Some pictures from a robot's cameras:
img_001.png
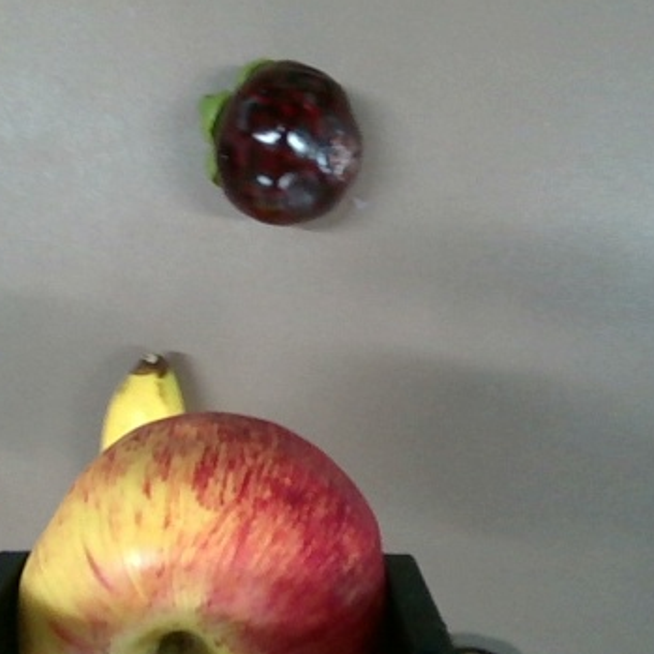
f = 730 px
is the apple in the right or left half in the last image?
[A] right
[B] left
B
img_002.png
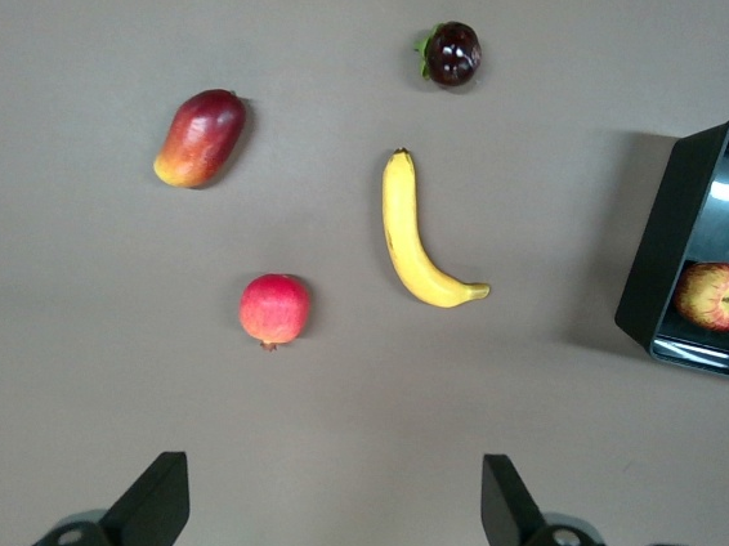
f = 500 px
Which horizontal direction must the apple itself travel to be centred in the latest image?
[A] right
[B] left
B
